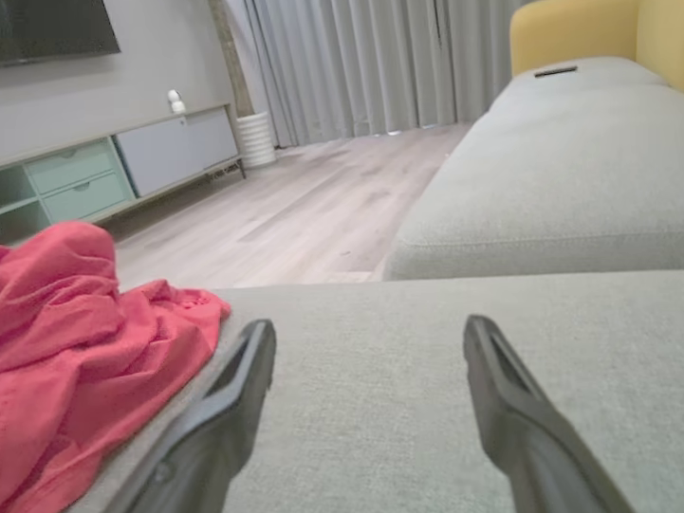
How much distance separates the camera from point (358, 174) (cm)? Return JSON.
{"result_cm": 262.5}

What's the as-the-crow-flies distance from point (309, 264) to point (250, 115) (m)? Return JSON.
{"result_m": 2.348}

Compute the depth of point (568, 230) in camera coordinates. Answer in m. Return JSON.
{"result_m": 0.538}

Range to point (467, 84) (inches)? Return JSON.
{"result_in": 138.4}

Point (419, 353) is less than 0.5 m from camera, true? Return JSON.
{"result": true}

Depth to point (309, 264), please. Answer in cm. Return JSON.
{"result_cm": 154.7}

